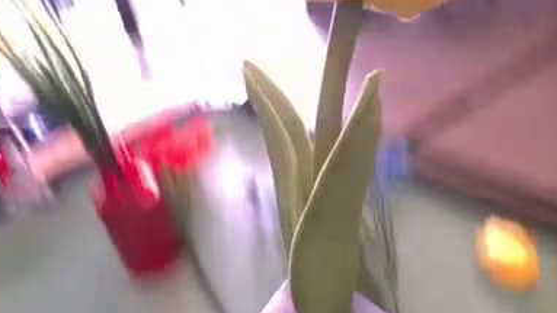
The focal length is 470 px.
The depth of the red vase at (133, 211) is 16.1 inches.
